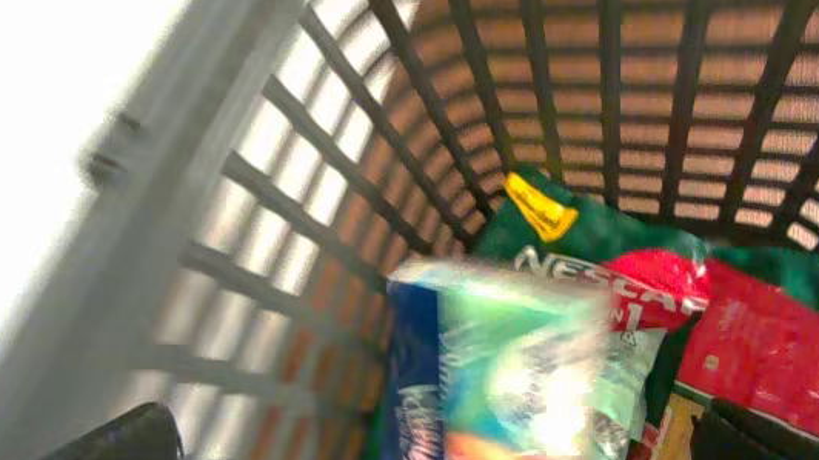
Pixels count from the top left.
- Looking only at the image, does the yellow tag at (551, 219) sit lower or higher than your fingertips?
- higher
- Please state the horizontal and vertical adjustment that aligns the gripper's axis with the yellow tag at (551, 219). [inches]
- 2.6 inches right, 1.9 inches down
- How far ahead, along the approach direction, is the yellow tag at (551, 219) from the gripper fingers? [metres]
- 0.227 metres
